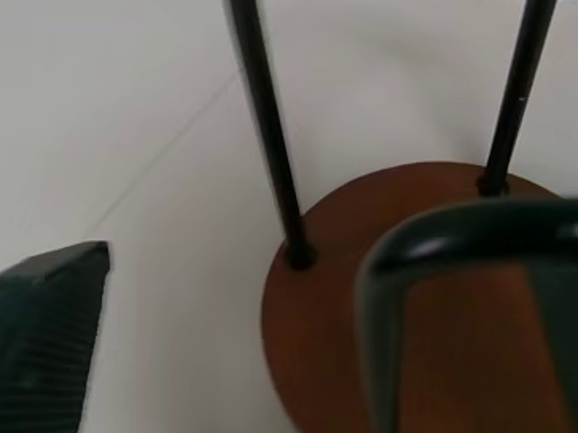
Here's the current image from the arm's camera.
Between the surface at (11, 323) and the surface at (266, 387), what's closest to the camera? the surface at (11, 323)
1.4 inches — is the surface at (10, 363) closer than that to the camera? no
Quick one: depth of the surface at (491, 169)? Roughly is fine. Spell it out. eight inches
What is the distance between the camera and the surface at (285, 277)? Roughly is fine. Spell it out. eight inches
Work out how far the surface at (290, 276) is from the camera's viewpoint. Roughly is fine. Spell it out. eight inches
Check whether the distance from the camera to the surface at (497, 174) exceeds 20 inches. no
